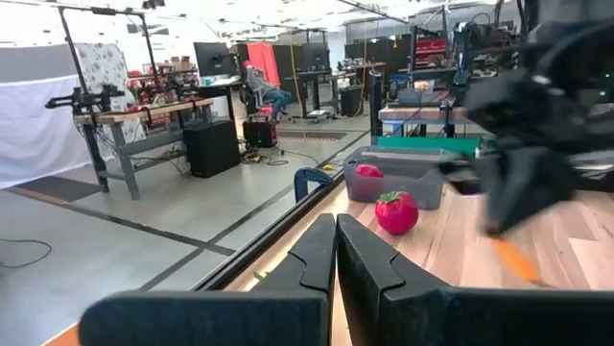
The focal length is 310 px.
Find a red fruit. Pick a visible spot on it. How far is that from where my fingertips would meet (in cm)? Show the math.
Where the fingertips would meet: pixel (337, 230), depth ≈ 11.0 cm
Red fruit: pixel (395, 207), depth ≈ 47.8 cm
Forward = object depth - fingertip depth = 47.8 - 11.0 = 36.8 cm
Right of the fingertips ≈ 12.3 cm
Down from the fingertips ≈ 2.9 cm
Total distance = √(forward² + right² + down²) = √(36.8² + 12.3² + 2.9²) = 38.9 cm
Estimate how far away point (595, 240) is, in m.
0.437
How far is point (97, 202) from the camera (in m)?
3.262
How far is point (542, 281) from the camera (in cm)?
37.0
